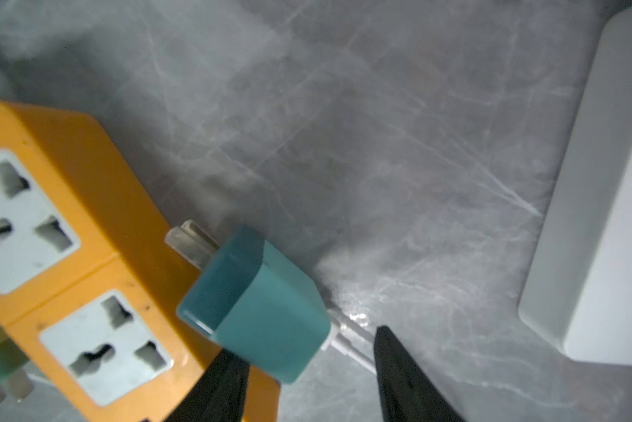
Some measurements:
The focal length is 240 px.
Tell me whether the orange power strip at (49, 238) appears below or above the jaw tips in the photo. In the photo, the orange power strip at (49, 238) is above the jaw tips.
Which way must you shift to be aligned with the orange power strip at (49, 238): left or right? Easy: left.
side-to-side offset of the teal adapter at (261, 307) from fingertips Should be 0.015 meters to the left.
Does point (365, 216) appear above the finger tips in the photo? Yes.
